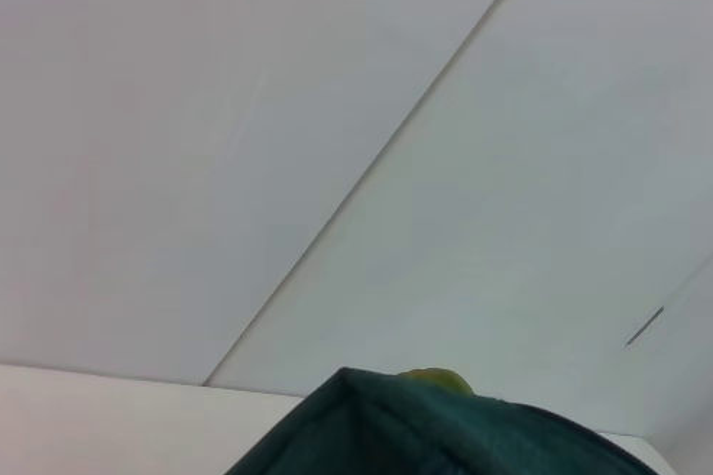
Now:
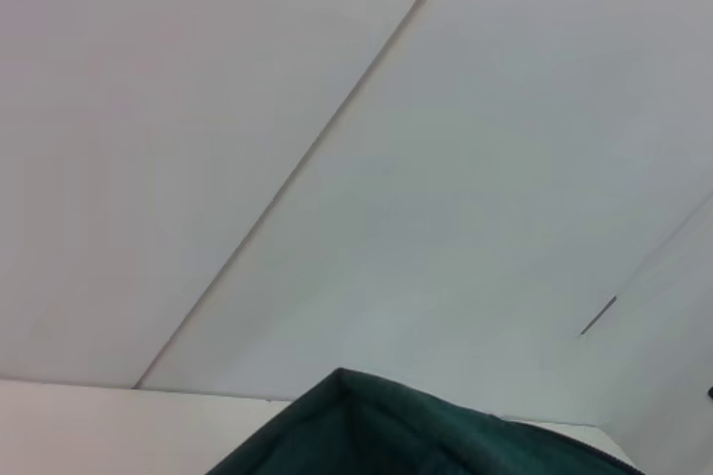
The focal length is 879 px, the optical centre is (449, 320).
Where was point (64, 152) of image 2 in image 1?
[150, 162]
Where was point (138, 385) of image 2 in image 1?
[207, 383]
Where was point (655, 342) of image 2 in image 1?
[702, 352]
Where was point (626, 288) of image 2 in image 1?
[674, 298]
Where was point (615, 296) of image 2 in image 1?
[662, 305]
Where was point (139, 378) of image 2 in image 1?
[208, 376]
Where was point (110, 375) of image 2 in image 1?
[181, 373]
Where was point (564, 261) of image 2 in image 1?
[613, 270]
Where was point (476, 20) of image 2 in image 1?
[534, 37]
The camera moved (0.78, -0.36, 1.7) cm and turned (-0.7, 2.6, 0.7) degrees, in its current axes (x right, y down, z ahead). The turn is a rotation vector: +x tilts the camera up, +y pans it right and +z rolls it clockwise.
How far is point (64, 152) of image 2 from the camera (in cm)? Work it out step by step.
Same point in image 1: (150, 162)
Lens distortion: small
With the camera's turn undone = (150, 162) rotated by (0.7, -2.6, -0.7) degrees = (102, 152)
Shift in x = 102 - 64 = 38 px
Pixels from centre = 102 - 449 = -347 px
Depth = (focal length * move right - pixels from centre * move ahead) / shift = (879 * 0.78 - (-347) * 1.7) / 38 = (685.62 - (-589.9)) / 38 = 1275.52 / 38 = 33.6 cm
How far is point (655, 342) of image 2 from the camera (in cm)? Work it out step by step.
Same point in image 1: (702, 352)
Lens distortion: small
With the camera's turn undone = (702, 352) rotated by (0.7, -2.6, -0.7) degrees = (660, 338)
Shift in x = 660 - 655 = 5 px, too small to triangulate
Estimated depth ≈ 85.5 cm
